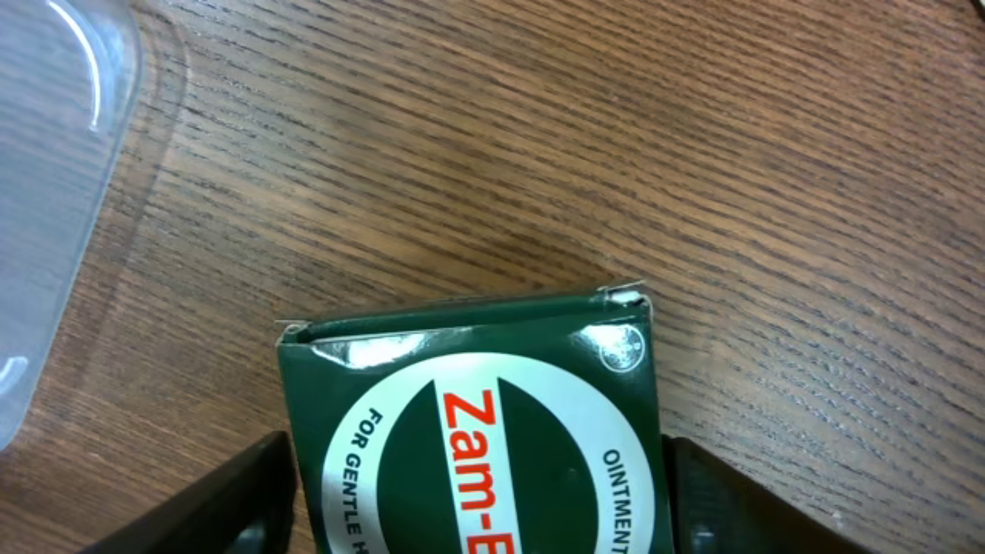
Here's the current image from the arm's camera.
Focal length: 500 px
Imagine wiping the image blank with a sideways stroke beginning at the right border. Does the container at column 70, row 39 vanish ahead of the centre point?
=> no
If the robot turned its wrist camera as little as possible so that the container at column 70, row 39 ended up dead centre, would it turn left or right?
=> left
